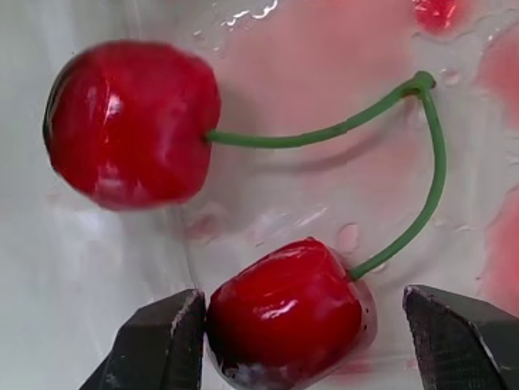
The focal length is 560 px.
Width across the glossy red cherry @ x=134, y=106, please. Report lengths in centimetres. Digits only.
2.7
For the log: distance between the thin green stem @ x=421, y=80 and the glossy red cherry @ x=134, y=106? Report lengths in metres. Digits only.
0.051
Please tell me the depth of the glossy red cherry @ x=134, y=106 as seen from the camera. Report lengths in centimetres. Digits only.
8.8
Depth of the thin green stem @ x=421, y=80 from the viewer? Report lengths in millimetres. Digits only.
100
